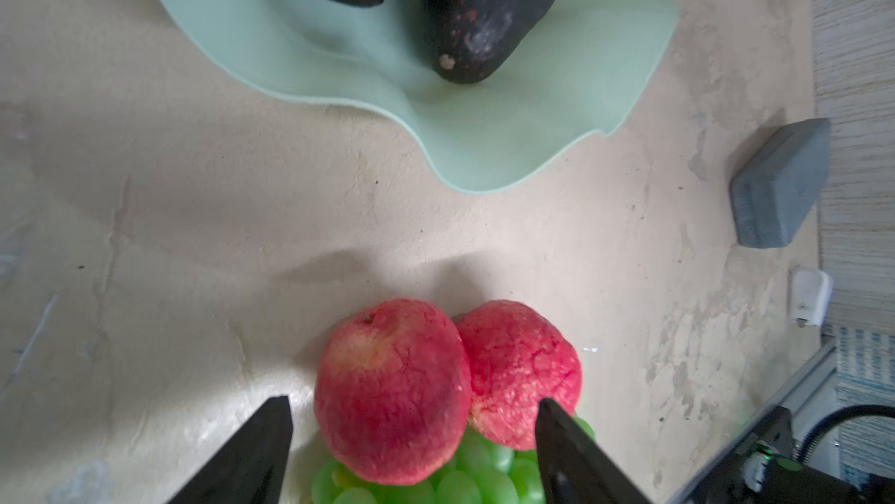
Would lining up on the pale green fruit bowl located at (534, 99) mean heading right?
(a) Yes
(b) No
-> (a) Yes
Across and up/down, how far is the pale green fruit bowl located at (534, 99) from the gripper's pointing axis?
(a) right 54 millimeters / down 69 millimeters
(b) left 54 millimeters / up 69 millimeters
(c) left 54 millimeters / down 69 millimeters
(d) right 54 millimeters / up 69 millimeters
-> (d) right 54 millimeters / up 69 millimeters
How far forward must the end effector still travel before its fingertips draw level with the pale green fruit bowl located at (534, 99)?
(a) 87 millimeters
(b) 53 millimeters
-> (a) 87 millimeters
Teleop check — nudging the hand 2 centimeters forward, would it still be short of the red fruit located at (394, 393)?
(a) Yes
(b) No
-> (b) No
